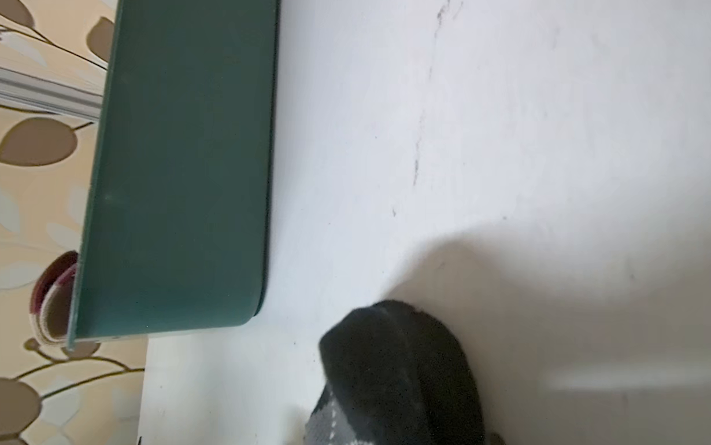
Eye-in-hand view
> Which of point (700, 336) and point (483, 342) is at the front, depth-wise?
point (700, 336)
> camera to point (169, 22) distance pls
approximately 9.7 in
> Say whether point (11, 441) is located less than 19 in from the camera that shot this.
no
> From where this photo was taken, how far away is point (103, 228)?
approximately 8.3 in
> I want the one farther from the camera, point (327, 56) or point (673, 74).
point (327, 56)
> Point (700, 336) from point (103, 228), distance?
approximately 9.1 in
